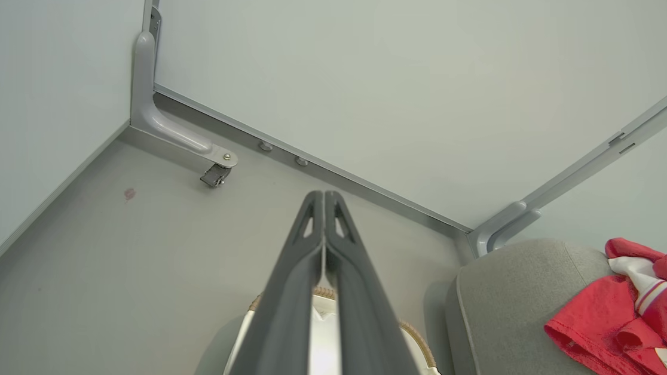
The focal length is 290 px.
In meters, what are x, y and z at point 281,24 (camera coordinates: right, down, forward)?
(-0.094, -0.304, 0.523)

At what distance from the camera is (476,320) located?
565 mm

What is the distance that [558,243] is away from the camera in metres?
0.544

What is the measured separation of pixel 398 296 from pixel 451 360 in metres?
0.173

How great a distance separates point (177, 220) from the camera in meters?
0.535

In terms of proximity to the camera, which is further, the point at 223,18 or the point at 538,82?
the point at 538,82

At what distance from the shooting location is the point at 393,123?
0.662 meters

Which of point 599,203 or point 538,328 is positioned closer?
point 538,328

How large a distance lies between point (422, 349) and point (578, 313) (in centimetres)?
23.5

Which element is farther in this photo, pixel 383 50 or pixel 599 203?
pixel 599 203

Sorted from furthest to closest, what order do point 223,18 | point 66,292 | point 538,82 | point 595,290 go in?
1. point 538,82
2. point 223,18
3. point 595,290
4. point 66,292

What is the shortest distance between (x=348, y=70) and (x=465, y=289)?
51.4 centimetres

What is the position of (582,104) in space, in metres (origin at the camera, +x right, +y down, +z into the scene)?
(0.524, -0.176, 0.616)

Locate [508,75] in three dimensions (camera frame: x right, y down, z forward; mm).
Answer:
(346, -222, 578)

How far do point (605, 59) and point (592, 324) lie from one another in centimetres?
48.0

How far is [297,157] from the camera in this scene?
31.99 inches

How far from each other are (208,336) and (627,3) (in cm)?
88.5

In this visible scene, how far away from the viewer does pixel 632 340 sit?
0.371 metres

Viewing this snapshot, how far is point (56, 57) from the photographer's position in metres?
0.280

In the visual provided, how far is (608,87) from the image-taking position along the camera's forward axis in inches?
23.14

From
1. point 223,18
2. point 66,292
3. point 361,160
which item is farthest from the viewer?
point 361,160

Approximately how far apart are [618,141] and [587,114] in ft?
0.446

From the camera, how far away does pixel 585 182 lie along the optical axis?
762 millimetres
